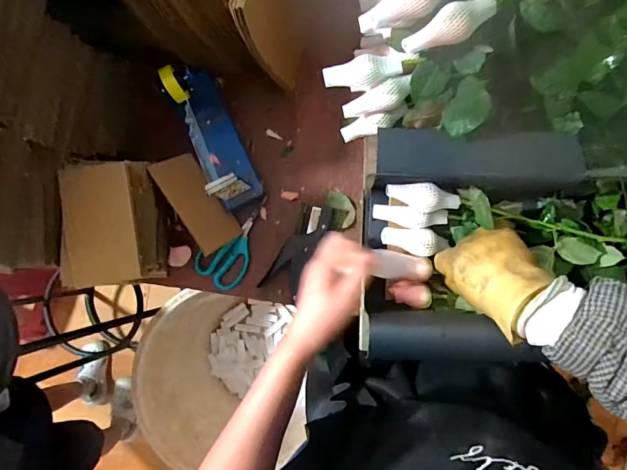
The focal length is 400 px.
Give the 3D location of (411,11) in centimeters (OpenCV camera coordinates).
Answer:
(9.0, -20.5, 36.5)

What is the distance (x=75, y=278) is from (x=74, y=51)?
0.892ft

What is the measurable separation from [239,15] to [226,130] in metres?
0.195

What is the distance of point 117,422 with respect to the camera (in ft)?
4.451

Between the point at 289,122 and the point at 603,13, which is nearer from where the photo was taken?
the point at 603,13

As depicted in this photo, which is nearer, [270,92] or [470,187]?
[470,187]

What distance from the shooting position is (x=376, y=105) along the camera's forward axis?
47.5 centimetres

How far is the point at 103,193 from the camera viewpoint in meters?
0.487

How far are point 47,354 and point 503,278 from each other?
1.436m

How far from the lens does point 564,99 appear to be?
16.80 inches

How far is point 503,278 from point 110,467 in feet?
5.286

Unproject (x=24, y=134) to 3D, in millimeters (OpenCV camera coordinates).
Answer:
(-313, -109, 458)

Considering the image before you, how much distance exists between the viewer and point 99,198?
487 millimetres

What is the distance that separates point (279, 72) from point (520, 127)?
1.098 ft

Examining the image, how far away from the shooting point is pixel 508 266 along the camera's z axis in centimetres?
38.7

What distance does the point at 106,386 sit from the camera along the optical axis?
147.6 centimetres

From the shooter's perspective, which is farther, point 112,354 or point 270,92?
point 112,354

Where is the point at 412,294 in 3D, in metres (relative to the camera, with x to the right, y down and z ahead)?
(0.118, 0.071, 0.475)

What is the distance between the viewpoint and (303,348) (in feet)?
1.355

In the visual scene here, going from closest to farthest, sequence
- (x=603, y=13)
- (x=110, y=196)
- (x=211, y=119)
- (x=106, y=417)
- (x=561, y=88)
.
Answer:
(x=603, y=13)
(x=561, y=88)
(x=110, y=196)
(x=211, y=119)
(x=106, y=417)

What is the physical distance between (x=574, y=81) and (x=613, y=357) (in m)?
0.281

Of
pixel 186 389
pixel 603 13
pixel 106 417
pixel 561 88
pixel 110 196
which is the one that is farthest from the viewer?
pixel 106 417

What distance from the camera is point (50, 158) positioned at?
19.44 inches
